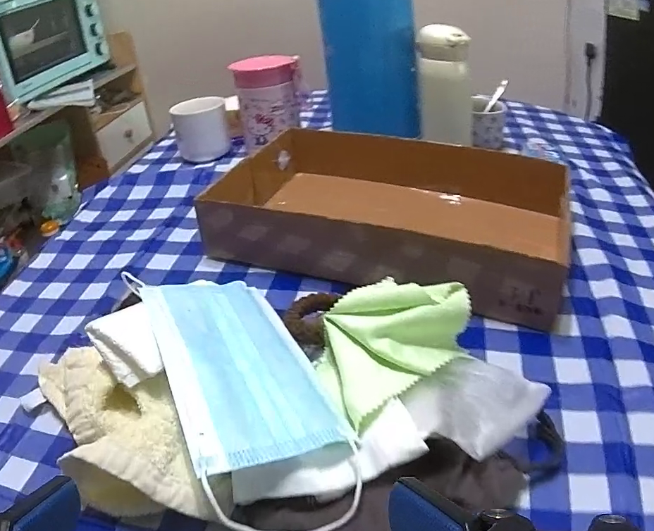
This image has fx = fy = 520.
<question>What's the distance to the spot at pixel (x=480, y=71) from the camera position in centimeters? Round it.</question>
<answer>About 131 centimetres.</answer>
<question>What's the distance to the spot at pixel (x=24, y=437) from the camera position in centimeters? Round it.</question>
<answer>About 33 centimetres.</answer>
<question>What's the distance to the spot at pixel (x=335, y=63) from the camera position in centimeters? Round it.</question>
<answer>About 67 centimetres.</answer>
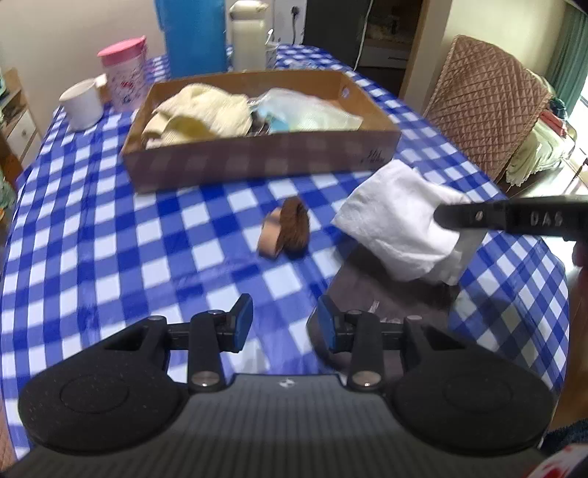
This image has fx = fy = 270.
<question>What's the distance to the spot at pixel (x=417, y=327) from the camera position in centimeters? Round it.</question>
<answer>About 8 centimetres.</answer>
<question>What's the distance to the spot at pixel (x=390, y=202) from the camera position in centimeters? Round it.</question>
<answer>About 19 centimetres.</answer>
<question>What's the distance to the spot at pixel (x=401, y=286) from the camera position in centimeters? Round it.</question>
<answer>About 24 centimetres.</answer>
